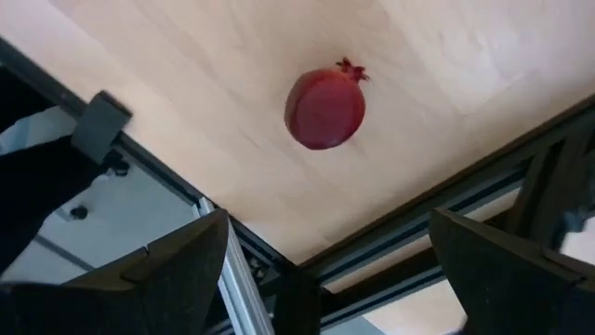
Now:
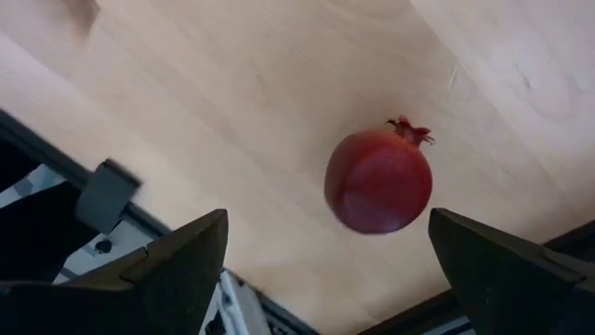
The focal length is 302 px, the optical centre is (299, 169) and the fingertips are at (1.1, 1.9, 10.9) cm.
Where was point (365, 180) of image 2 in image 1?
[313, 103]
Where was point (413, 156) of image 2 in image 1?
[351, 88]
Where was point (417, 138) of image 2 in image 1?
[356, 75]
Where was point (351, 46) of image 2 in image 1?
[312, 1]
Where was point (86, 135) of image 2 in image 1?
[83, 68]
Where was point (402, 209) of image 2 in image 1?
[340, 128]
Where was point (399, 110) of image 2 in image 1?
[344, 53]
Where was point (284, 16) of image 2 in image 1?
out of view
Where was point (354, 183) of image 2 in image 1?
[304, 106]
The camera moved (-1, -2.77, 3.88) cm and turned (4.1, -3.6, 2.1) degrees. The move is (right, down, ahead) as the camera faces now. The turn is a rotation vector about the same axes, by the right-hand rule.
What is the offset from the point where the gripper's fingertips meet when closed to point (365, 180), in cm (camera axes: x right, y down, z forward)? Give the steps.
Match in image 1: (313, 103)
Lens distortion: small
Without the rotation = (313, 103) rotated by (-4.1, 3.6, -2.1) degrees = (330, 124)
Parallax in y = 124 - 180 = -56 px
Pixels from centre = 124 - 169 = -45 px
Depth = (focal length × move down - pixels from centre × move ahead) / parallax = (302 × (-2.77) - (-45) × 3.88) / (-56) = (-836.54 - (-174.6)) / (-56) = -661.94 / (-56) = 11.8 cm
Right of the camera = (x - centre x) × depth / focal length = (365 - 299) × 11.8 / 302 = 2.6 cm
Down from the camera = (y - centre y) × depth / focal length = (180 - 169) × 11.8 / 302 = 0.4 cm
From the fingertips = (right, down, depth) - fingertips = (2.6, 0.4, 11.8) - (1.1, 1.9, 10.9) = (1.5, -1.5, 0.9) cm
Between the fingers? maybe
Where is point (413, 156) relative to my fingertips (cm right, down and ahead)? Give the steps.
Match in image 1: (351, 88)
Lens distortion: small
Without the rotation = (351, 88) rotated by (-4.1, 3.6, -2.1) degrees = (367, 108)
Parallax in y = 108 - 156 = -48 px
Pixels from centre = 108 - 169 = -61 px
Depth = (focal length × move down - pixels from centre × move ahead) / parallax = (302 × (-2.77) - (-61) × 3.88) / (-48) = (-836.54 - (-236.68)) / (-48) = -599.86 / (-48) = 12.5 cm
Right of the camera = (x - centre x) × depth / focal length = (413 - 299) × 12.5 / 302 = 4.7 cm
Down from the camera = (y - centre y) × depth / focal length = (156 - 169) × 12.5 / 302 = -0.5 cm
From the fingertips = (right, down, depth) - fingertips = (4.7, -0.5, 12.5) - (1.1, 1.9, 10.9) = (3.6, -2.4, 1.6) cm
Between the fingers? no
